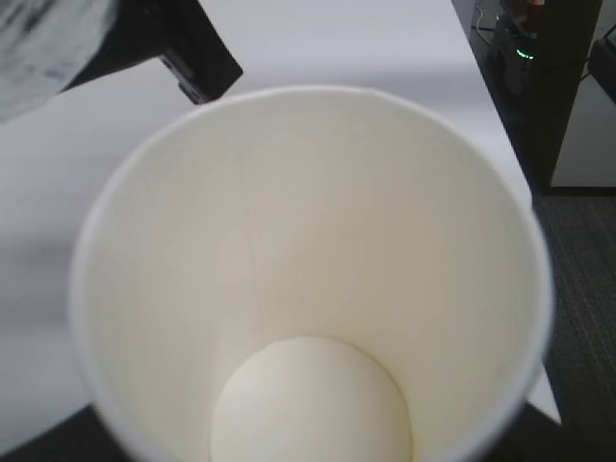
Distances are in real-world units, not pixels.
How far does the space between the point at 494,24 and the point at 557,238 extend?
3.952 feet

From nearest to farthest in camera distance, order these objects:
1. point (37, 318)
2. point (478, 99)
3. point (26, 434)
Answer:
1. point (26, 434)
2. point (37, 318)
3. point (478, 99)

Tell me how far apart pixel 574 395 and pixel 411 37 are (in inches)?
31.33

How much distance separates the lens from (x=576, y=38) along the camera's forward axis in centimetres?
116.1

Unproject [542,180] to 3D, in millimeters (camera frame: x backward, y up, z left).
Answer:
(-1379, 101, -677)

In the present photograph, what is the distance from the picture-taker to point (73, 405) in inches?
7.78

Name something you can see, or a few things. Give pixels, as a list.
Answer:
- paper cup (309,278)
- Yibao mineral water (42,42)

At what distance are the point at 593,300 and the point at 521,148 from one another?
1.974ft

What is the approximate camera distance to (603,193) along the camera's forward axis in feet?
4.29

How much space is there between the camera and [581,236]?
1204mm

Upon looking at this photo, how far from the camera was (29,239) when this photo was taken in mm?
280

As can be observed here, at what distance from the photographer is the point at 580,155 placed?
1.27 meters

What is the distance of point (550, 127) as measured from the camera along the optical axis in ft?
4.35

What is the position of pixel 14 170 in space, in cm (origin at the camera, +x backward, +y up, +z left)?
(-33.3, 3.1, 20.4)

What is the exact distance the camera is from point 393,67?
410 millimetres

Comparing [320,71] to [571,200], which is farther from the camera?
[571,200]

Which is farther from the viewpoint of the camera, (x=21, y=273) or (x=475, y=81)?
(x=475, y=81)

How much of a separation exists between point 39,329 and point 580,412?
96.4 cm
